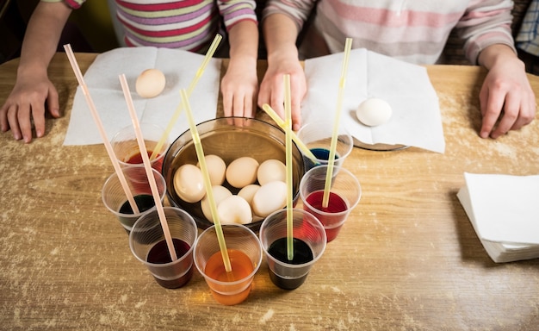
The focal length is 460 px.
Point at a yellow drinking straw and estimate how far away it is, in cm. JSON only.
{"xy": [289, 165], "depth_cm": 43.6}
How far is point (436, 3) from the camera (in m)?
0.799
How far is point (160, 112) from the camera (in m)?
0.700
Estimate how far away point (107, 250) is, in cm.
53.5
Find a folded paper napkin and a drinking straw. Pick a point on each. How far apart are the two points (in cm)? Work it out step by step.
Folded paper napkin: pixel (145, 108), depth: about 70.6 cm
Drinking straw: pixel (147, 167), depth: about 42.2 cm
Difference across the image: about 11.9 cm
Depth difference = 70.6 - 42.2 = 28.4 cm
Distance = sqrt(difference across the image^2 + depth difference^2) = sqrt(11.9^2 + 28.4^2) = 30.8 cm
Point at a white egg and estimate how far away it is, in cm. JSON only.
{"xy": [189, 184], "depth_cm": 53.2}
